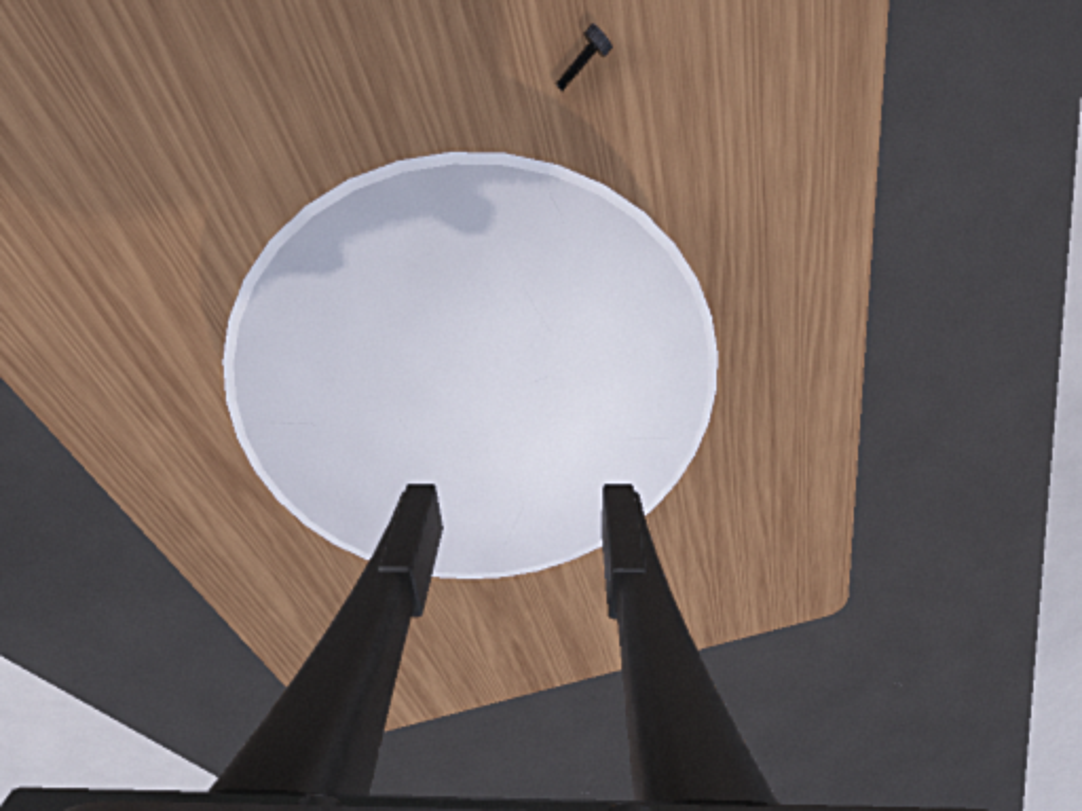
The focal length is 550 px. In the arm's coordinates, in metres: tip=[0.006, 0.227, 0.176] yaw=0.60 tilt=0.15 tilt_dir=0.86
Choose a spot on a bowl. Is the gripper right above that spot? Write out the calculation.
Bowl: pixel (470, 357)
Going straight down, the gripper lands at: (499, 324)
Gap right in the image ≈ -0.013 m
Gap up in the image ≈ -0.014 m
Image right, in the arm's axes = (cos(yaw), sin(yaw)) = (cos(0.60), sin(0.60)) = (0.825, 0.565)
Image up, in the arm's axes = (-sin(yaw), cos(yaw)) = (-0.565, 0.825)
Move = gap right · image right + gap up · image up = -0.013 · (0.825, 0.565) + (-0.014) · (-0.565, 0.825) = (-0.003, -0.019) m
Target = tip + move = (0.006, 0.227) + (-0.003, -0.019) = (0.003, 0.208) m
Distance to move = √((-0.003)² + (-0.019)²) = 0.019 m
Lined up (within 0.02 m)? 0.019 < 0.02, so yes
